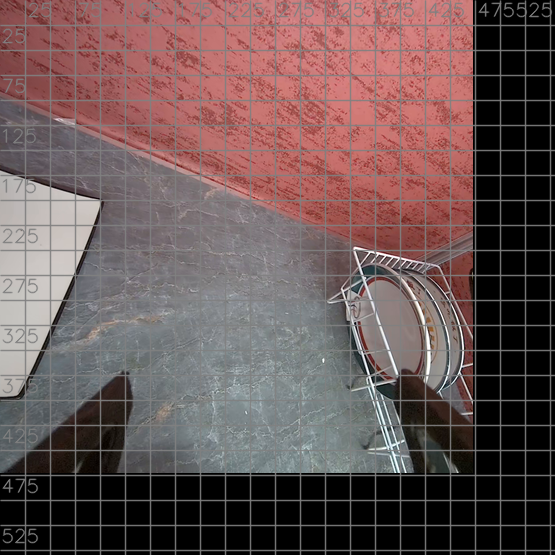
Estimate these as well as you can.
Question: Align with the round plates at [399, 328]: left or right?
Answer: right

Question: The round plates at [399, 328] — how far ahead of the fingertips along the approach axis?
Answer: 244 mm

